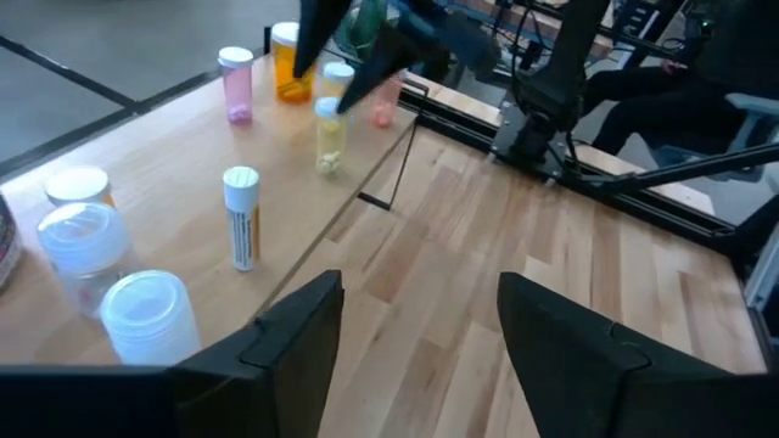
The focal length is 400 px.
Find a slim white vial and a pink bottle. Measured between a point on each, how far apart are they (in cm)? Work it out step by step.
Slim white vial: pixel (241, 218), depth: about 22.1 cm
Pink bottle: pixel (235, 84), depth: about 34.2 cm
Difference in the image plane: about 12.9 cm
Depth difference = 34.2 - 22.1 = 12.1 cm
Straight-line distance = sqrt(difference in the image plane^2 + depth difference^2) = sqrt(12.9^2 + 12.1^2) = 17.7 cm
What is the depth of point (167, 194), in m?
0.286
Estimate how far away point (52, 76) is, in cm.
196.2
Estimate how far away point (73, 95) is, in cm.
189.2
